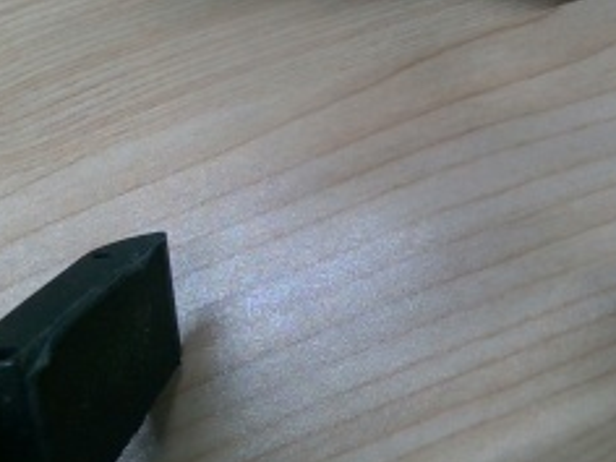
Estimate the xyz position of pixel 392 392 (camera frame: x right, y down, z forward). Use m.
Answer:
(0.016, 0.030, 0.106)

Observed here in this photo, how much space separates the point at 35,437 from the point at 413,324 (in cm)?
6.8

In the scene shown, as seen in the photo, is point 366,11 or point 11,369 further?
point 366,11

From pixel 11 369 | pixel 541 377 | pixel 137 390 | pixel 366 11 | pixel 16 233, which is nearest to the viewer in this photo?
pixel 11 369

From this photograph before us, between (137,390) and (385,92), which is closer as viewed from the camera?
(137,390)

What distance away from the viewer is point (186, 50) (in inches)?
5.82

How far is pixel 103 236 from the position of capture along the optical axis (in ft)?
0.412

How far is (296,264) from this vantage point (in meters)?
0.117

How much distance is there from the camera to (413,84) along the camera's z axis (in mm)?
136

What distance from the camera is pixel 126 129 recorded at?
0.450 ft

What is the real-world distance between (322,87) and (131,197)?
0.051 meters

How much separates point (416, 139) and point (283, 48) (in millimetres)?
43

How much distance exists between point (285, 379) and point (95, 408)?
1.67 inches

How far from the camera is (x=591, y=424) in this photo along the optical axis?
10.1cm

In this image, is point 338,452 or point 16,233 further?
point 16,233

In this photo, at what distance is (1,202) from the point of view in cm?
13.0

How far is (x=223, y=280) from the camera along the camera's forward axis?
11.8cm

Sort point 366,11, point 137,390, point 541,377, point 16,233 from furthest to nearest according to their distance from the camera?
point 366,11
point 16,233
point 541,377
point 137,390

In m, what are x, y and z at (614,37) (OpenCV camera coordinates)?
(0.079, -0.050, 0.137)

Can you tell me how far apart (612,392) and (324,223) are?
66mm

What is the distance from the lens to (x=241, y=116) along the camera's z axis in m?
0.136

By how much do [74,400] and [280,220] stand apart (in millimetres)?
61

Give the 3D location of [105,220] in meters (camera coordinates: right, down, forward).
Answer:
(-0.043, -0.002, 0.126)
